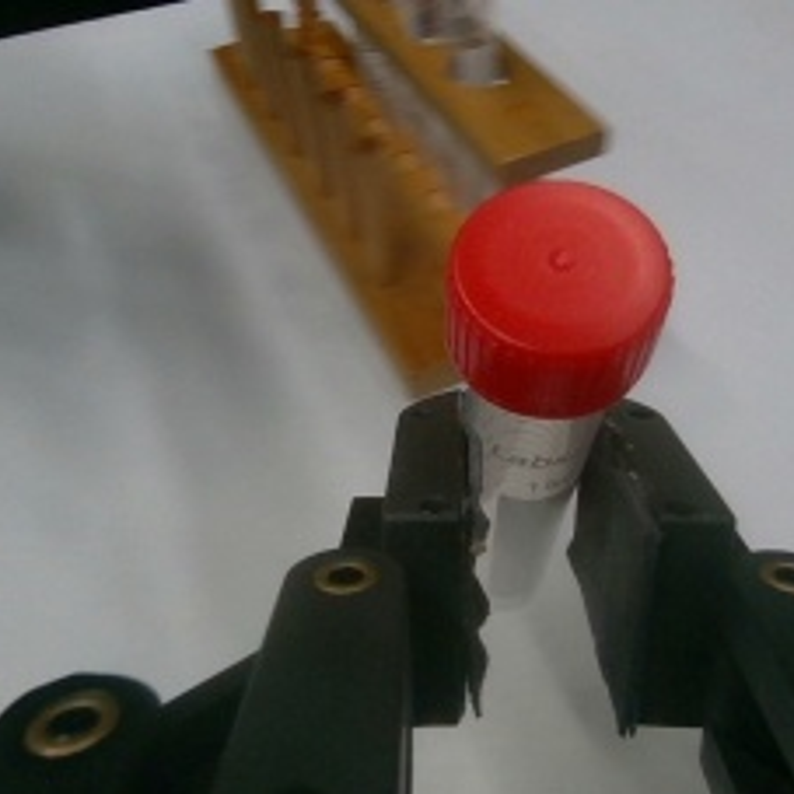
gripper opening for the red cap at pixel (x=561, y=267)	1.7 cm
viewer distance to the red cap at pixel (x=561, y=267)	5.8 cm
